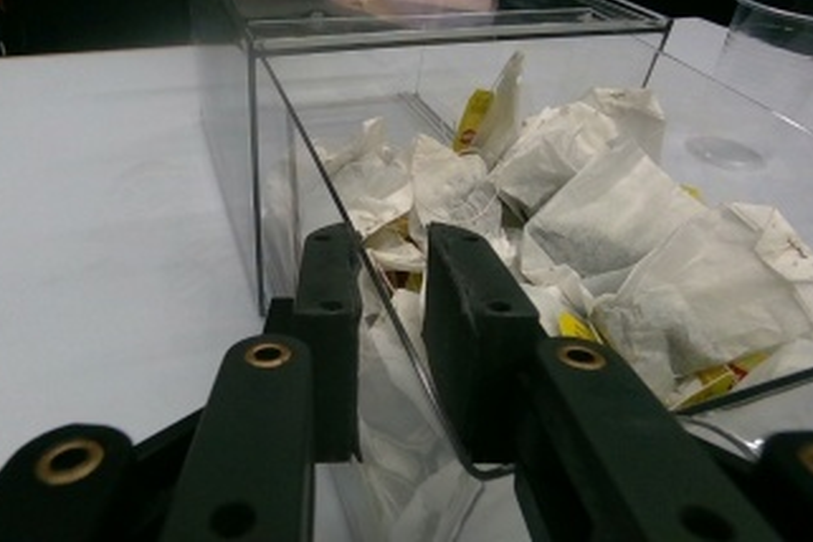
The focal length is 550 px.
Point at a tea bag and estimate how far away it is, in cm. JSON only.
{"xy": [723, 297], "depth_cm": 14.6}
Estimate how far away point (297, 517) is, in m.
0.047
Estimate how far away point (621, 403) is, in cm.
6.2
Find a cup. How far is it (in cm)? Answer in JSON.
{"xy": [796, 29], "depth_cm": 29.2}
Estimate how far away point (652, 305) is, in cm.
14.2
